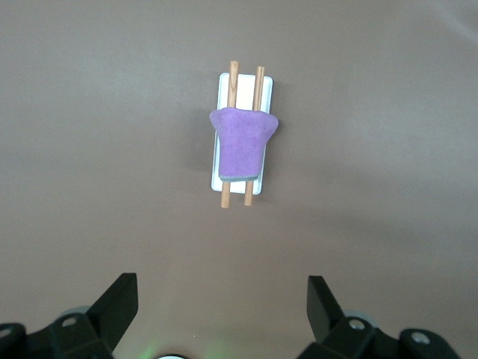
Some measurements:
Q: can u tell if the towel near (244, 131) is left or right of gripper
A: I'd say right.
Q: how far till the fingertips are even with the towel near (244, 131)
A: About 0.326 meters.
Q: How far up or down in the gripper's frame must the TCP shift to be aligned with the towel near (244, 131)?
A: Move 0.119 meters up.
